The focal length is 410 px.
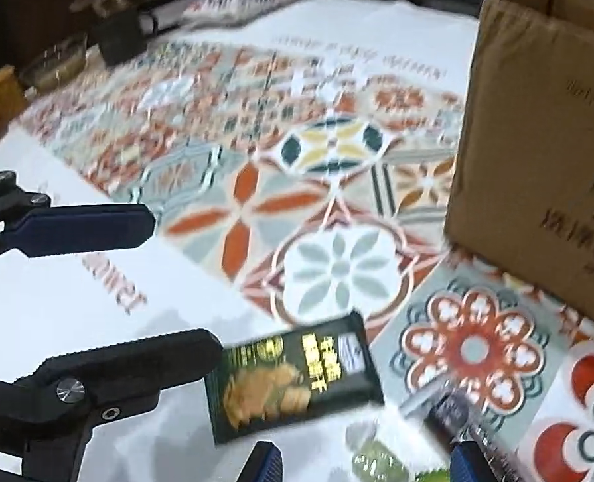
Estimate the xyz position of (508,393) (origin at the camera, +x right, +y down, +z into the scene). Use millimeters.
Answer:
(105, 73, 173)

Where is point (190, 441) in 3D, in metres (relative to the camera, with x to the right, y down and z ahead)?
(-0.058, 0.099, 0.187)

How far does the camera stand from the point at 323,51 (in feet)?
1.619

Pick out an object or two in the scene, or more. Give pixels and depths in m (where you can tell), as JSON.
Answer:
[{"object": "glass bowl", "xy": [55, 60]}, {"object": "dark wrapped bar", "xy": [466, 428], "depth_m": 0.151}]

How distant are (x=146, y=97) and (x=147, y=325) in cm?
36.9

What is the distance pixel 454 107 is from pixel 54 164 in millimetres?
448

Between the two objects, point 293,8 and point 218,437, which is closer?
point 218,437

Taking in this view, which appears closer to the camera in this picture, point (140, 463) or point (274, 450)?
point (274, 450)

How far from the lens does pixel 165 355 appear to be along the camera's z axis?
106 millimetres

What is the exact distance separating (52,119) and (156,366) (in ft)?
2.078

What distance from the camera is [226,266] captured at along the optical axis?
26.1cm

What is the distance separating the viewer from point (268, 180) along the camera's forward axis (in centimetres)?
31.4

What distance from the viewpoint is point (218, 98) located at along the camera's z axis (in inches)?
17.24

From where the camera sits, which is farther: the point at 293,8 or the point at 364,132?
the point at 293,8

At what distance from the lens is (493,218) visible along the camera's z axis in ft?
0.653

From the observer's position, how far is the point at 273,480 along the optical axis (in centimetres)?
10.5

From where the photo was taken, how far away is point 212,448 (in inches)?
7.21

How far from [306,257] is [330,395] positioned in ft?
0.317
